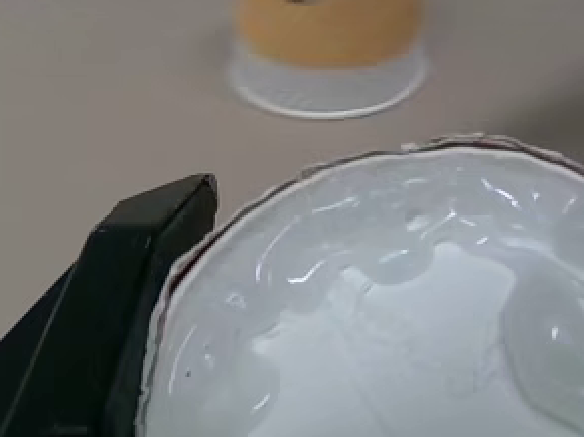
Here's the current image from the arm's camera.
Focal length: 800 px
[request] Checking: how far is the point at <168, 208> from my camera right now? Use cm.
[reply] Somewhere near 8.6 centimeters.
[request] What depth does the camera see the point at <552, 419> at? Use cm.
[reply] 6.7 centimeters or so.
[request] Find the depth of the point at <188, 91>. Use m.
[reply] Roughly 0.271 meters.
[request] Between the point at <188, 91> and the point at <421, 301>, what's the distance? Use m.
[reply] 0.209 meters or so.
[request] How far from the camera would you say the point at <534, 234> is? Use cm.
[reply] I'd estimate 7.2 centimeters.
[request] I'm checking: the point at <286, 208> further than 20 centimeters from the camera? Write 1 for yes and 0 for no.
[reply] 0
